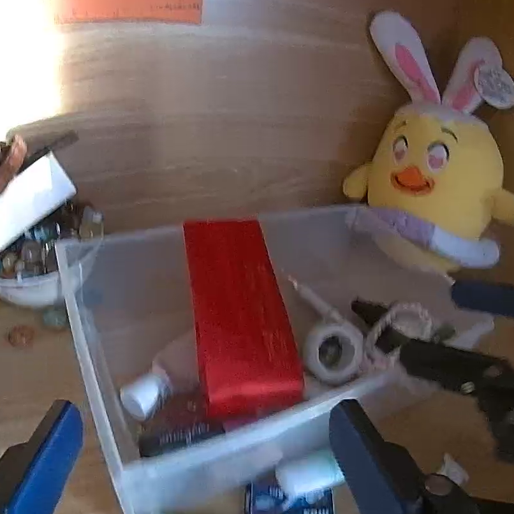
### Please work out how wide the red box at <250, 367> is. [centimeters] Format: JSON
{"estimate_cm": 5.6}

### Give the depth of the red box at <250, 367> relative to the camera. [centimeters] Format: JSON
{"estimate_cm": 20.9}

